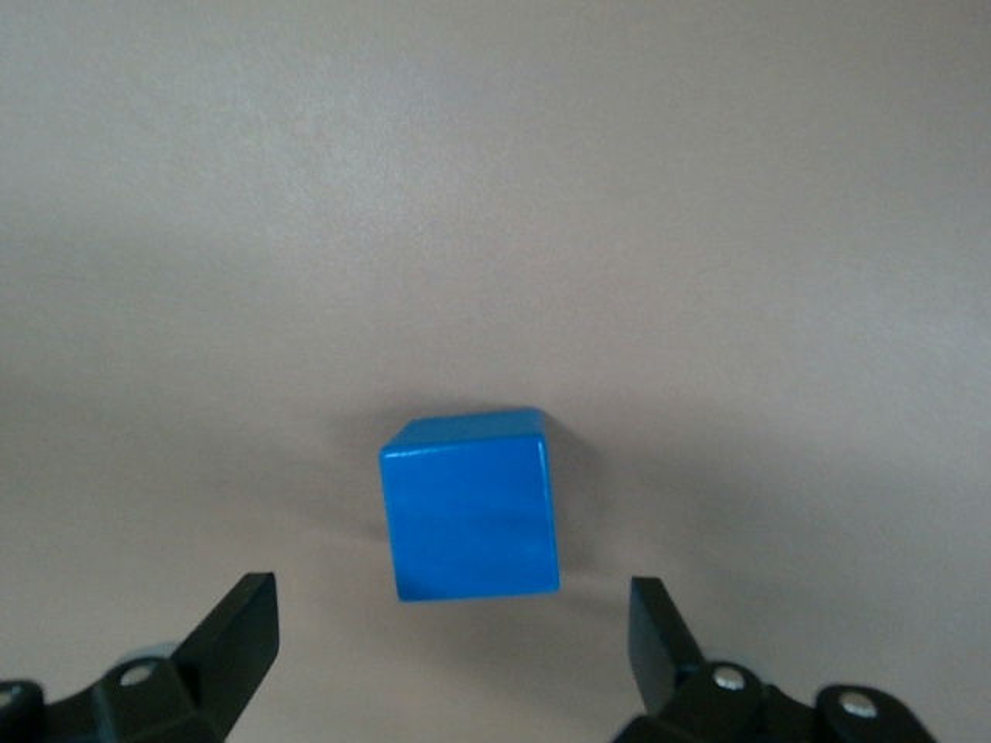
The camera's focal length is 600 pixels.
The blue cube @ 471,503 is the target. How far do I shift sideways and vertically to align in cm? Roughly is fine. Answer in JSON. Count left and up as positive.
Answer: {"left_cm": 0, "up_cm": 2}
